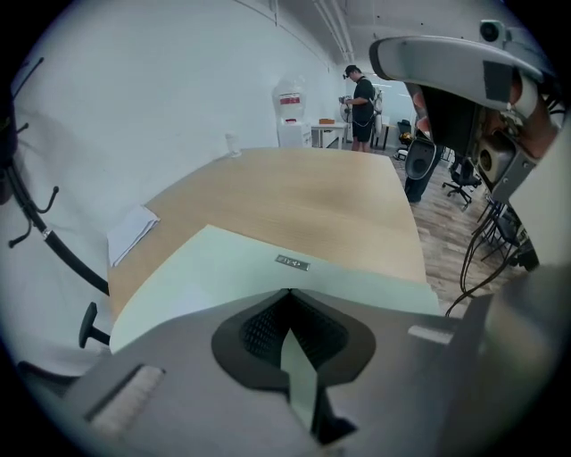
Is the point at [257, 212] farther from the camera than the point at [282, 126], or is it the other way around? -> point at [282, 126]
130 cm: is the point at [244, 137] farther than that from the camera? Return a boolean. -> False
Judging by depth only, is the point at [260, 115] nearer to the viewer than the point at [401, 175]? Return a boolean. -> True
Which one is more distant from the lens: the point at [205, 196] or the point at [260, 144]? -> point at [260, 144]
What is the true 3D distance from the point at [260, 144] to the point at [282, 126]? (in centimeters) -> 34.5
